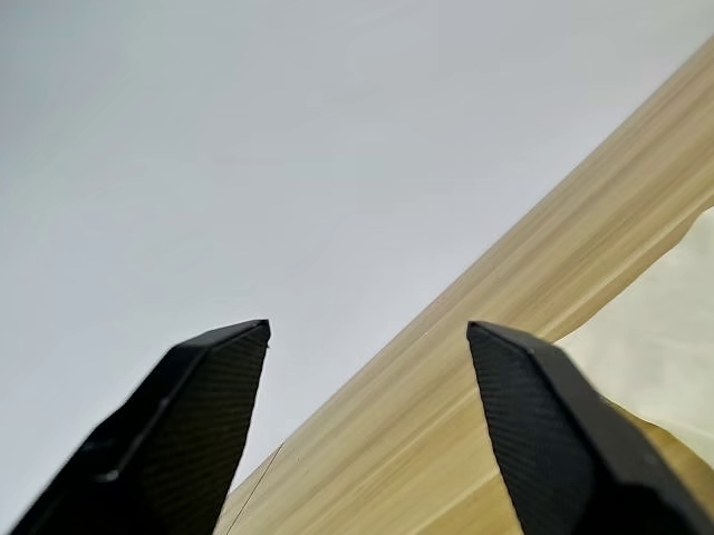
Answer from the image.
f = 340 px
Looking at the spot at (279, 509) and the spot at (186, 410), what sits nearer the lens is the spot at (186, 410).
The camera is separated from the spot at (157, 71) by 0.57 m.
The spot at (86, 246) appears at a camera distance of 0.64 m.
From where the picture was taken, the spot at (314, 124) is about 0.56 m away.
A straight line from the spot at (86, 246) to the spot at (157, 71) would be 0.34 m long.
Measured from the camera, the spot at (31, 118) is 0.62 m away.
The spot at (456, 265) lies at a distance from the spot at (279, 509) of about 0.48 m.
